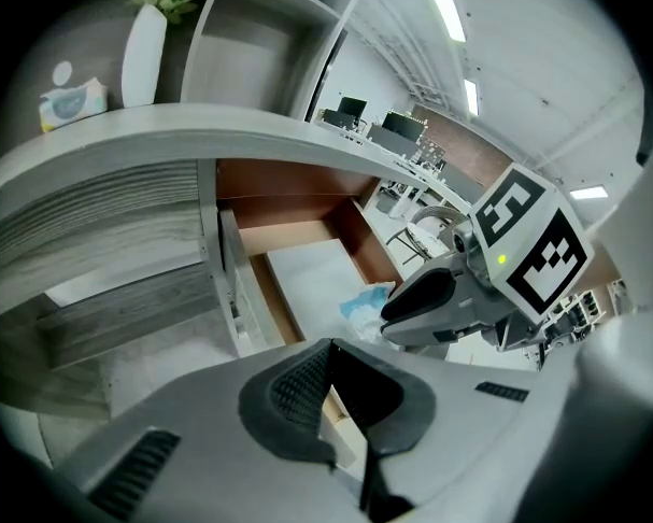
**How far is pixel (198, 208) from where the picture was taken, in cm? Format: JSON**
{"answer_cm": 9.3}

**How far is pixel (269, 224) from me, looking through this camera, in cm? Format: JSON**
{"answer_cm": 20.2}

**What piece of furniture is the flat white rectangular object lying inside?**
Drawer

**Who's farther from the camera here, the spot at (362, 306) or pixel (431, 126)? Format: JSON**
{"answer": "pixel (431, 126)"}

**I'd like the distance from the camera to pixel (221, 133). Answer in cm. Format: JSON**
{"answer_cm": 4.4}

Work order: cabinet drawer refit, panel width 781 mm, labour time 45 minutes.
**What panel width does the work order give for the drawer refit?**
The work order gives a panel width of 781 mm.

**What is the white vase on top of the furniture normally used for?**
It is normally used for holding plants or flowers.

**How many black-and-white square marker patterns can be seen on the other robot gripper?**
Two

